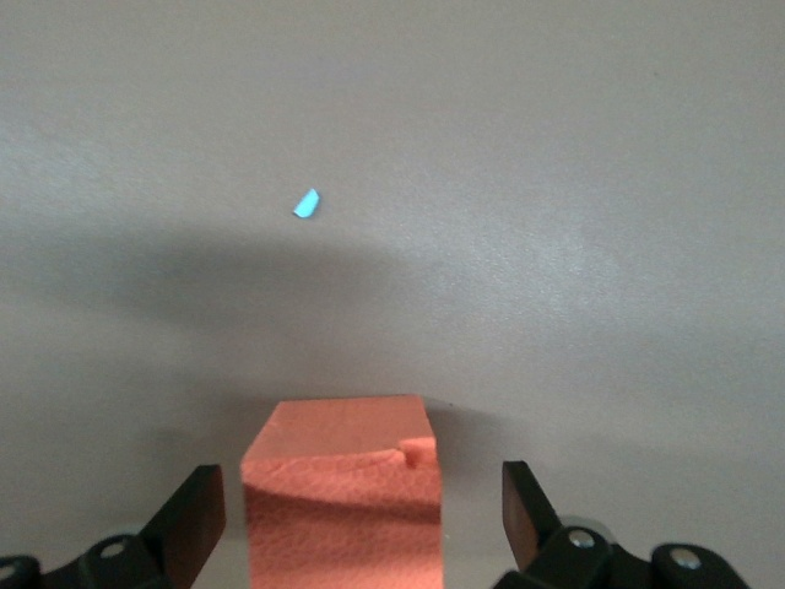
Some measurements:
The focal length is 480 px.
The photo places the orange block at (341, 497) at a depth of 14.5 cm.
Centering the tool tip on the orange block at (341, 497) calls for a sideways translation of 0.6 cm left.
